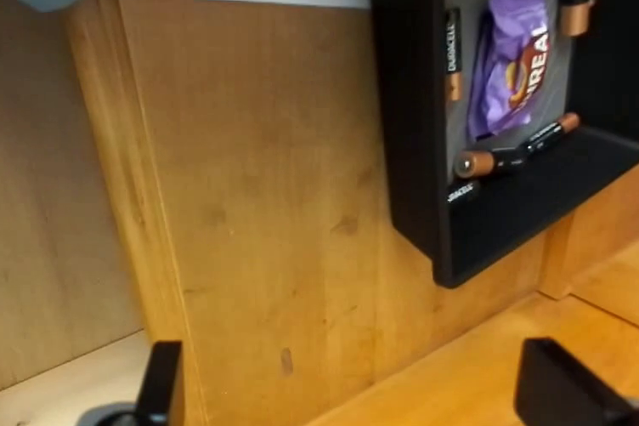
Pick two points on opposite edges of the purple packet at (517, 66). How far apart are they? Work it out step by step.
Real size ≈ 3.6 cm
Edges: (475, 60), (544, 71)
Size in pixels = √((544 − 475)² + (71 − 60)²) = 70 px
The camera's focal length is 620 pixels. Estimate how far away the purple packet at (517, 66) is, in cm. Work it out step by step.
Distance = focal length × real size ÷ size in pixels = 620 × 3.6 ÷ 70 = 31.9 cm
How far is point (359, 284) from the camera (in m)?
0.351
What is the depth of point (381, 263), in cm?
35.1
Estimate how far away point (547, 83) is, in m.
0.356
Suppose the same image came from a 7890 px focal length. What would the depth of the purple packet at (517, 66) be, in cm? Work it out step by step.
Distance = focal length × real size ÷ size in pixels = 7890 × 3.6 ÷ 70 = 405.8 cm
